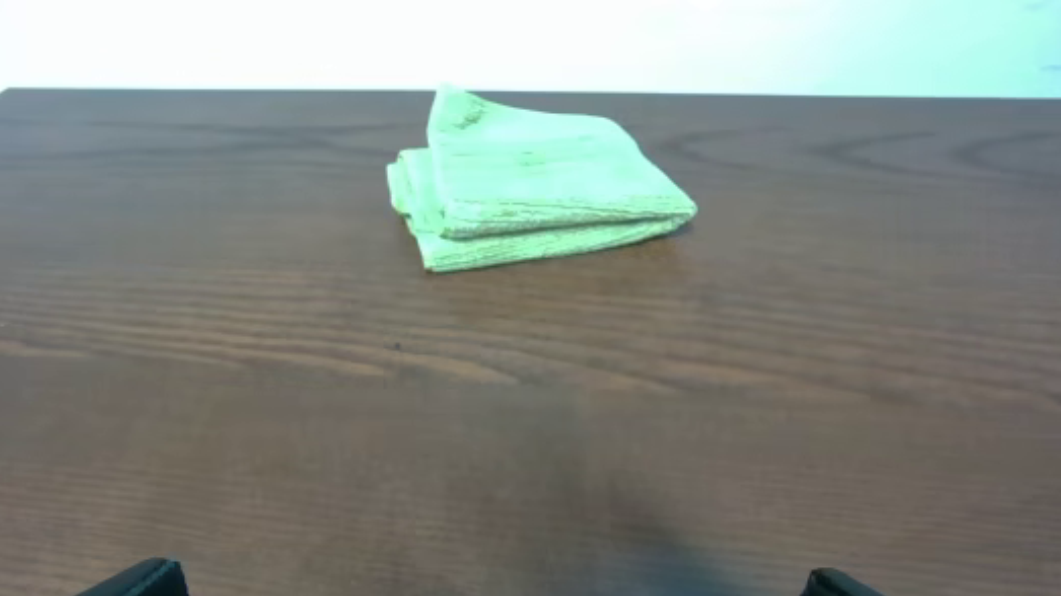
Hey, how wide's the cloth at <528, 183> (inches)? Answer in JSON.

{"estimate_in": 6}

Work out how far the cloth at <528, 183> is from the camera's viewpoint. (in inches) Answer in JSON.

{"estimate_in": 15}

